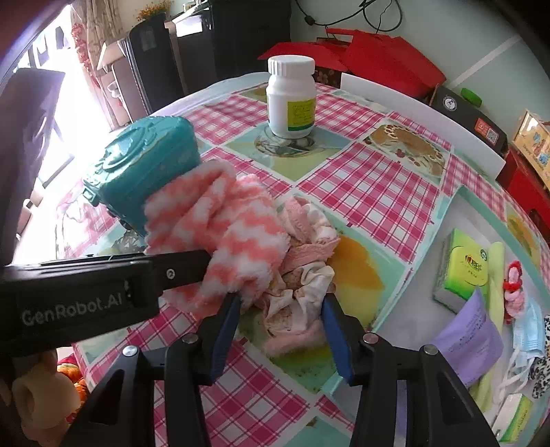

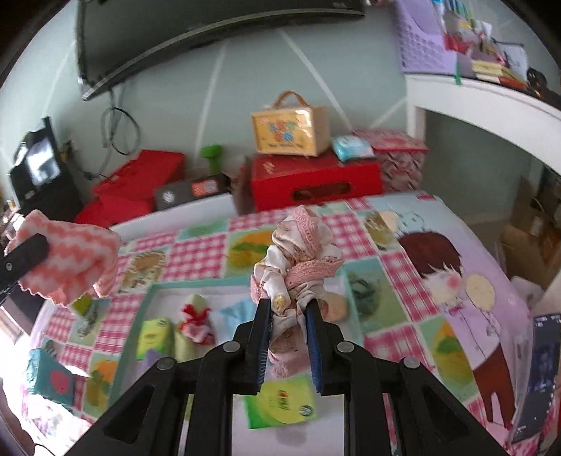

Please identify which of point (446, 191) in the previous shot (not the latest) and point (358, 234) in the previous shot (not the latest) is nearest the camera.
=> point (358, 234) in the previous shot (not the latest)
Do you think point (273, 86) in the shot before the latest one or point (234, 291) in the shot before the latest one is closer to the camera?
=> point (234, 291) in the shot before the latest one
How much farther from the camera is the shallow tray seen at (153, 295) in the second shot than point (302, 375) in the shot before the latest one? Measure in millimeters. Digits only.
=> 180
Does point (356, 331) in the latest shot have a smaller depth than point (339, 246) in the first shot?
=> nope
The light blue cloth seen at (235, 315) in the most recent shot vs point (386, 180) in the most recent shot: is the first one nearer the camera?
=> yep
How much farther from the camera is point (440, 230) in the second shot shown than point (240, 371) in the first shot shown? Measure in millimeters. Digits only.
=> 196
